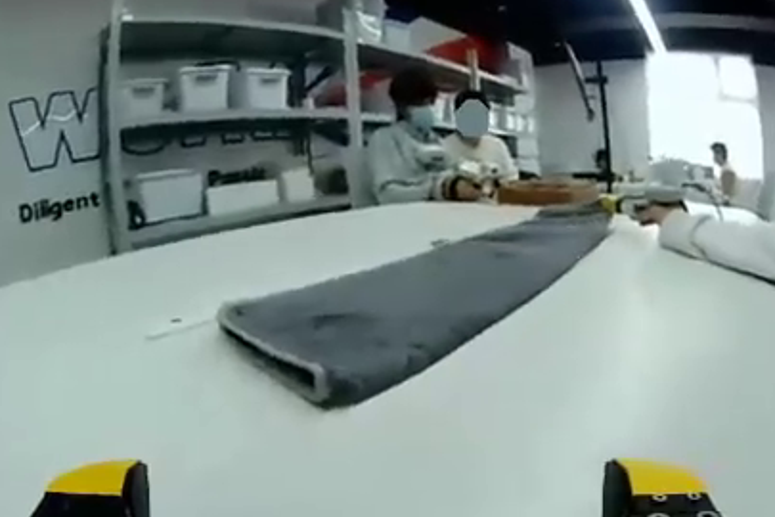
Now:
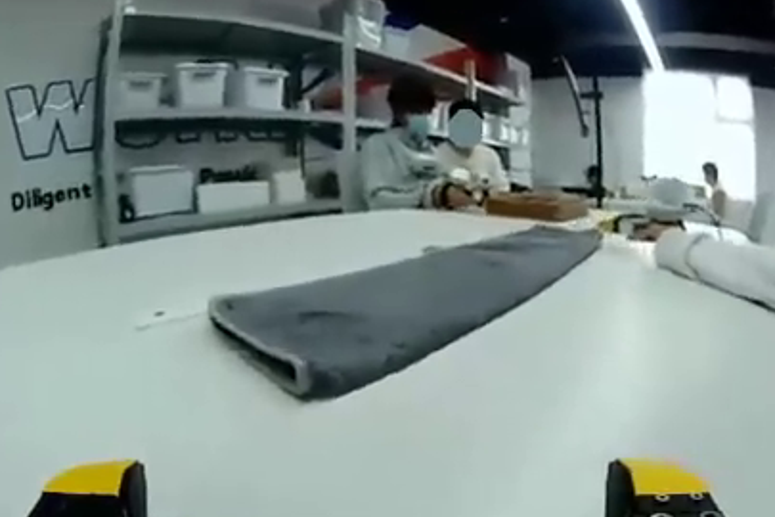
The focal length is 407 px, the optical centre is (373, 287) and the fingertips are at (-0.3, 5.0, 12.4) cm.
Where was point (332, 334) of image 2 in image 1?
[348, 338]
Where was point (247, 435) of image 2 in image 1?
[265, 445]
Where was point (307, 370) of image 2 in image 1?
[326, 377]
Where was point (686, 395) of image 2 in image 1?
[699, 381]
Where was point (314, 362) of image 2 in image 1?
[334, 370]
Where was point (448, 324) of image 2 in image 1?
[466, 321]
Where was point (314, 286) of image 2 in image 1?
[324, 287]
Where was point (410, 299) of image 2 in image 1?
[422, 296]
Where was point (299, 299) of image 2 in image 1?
[309, 302]
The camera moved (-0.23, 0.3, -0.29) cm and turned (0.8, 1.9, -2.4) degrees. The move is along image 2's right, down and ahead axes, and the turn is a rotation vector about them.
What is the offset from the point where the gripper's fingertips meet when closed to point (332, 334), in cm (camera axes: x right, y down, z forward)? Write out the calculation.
In image 1: (348, 338)
Lens distortion: small
With the camera's turn undone = (348, 338) rotated by (-0.8, -1.9, 2.4) degrees = (332, 343)
Disparity in y = 343 - 334 = 9 px, too small to triangulate
Depth by eye ≈ 26.3 cm
Right of the camera = (x - centre x) * depth / focal length = (332 - 373) * 26.3 / 407 = -2.6 cm
Down from the camera = (y - centre y) * depth / focal length = (334 - 287) * 26.3 / 407 = 3.0 cm
From the fingertips = (right, down, depth) - fingertips = (-2.6, 3.0, 26.3) - (-0.3, 5.0, 12.4) = (-2.3, -2.0, 13.9) cm
If I closed now, would that point be between the fingertips? no
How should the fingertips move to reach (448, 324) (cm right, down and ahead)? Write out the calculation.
In image 1: (466, 321)
Lens distortion: small
With the camera's turn undone = (466, 321) rotated by (-0.8, -1.9, 2.4) degrees = (450, 330)
Disparity in y = 330 - 324 = 6 px, too small to triangulate
Depth by eye ≈ 28.6 cm
Right of the camera = (x - centre x) * depth / focal length = (448 - 373) * 28.6 / 407 = 5.3 cm
Down from the camera = (y - centre y) * depth / focal length = (324 - 287) * 28.6 / 407 = 2.6 cm
From the fingertips = (right, down, depth) - fingertips = (5.3, 2.6, 28.6) - (-0.3, 5.0, 12.4) = (5.6, -2.4, 16.2) cm
If I closed now, would that point be between the fingertips? no
